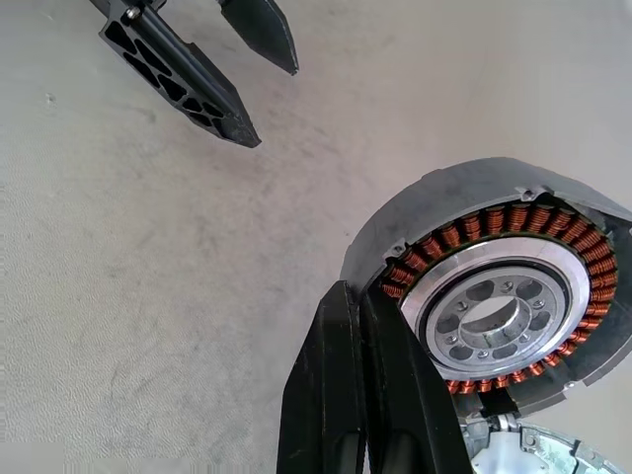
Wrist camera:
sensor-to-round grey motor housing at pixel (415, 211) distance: 8.9 cm
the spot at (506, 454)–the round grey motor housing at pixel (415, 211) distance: 7.7 cm
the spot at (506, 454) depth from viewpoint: 10.9 cm
